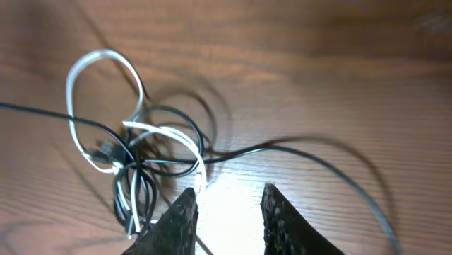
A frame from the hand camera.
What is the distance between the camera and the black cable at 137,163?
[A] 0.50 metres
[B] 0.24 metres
[B] 0.24 metres
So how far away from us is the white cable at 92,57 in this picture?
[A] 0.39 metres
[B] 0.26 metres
[B] 0.26 metres
